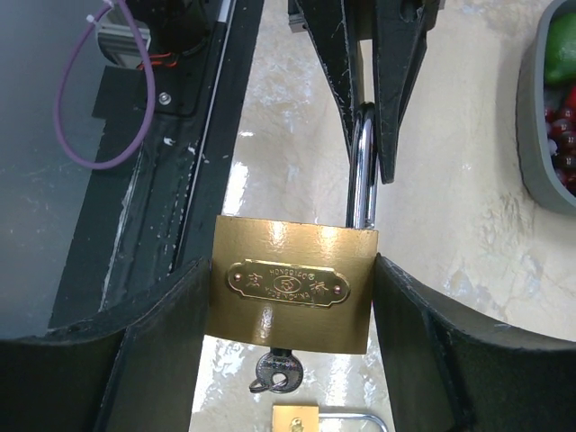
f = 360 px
Camera distance of the key seen at x=274, y=371? Use a full sentence.

In camera coordinates, the key seen at x=274, y=371 has a depth of 5.7 in.

How far away from the viewer does the padlock seen at x=292, y=283 sit? Use a full sentence.

The padlock seen at x=292, y=283 is at a depth of 5.5 in.

How far does the point at x=291, y=259 lie from the point of view of this shot? Use a full sentence.

The distance from the camera to the point at x=291, y=259 is 5.5 in.

what is distance of the point at x=157, y=380 to the camera
Use a full sentence.

The range from the camera to the point at x=157, y=380 is 3.3 in.

Let me know the depth of the point at x=174, y=98. Use a full sentence.

The point at x=174, y=98 sits 16.0 in from the camera.

How far away from the viewer does the point at x=360, y=86 sit? Use a full sentence.

The estimated depth of the point at x=360, y=86 from the camera is 6.3 in.

